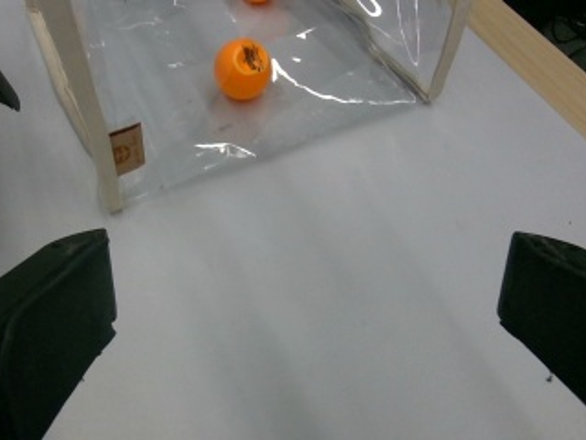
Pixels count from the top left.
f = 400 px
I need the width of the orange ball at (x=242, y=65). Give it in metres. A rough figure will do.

0.04 metres

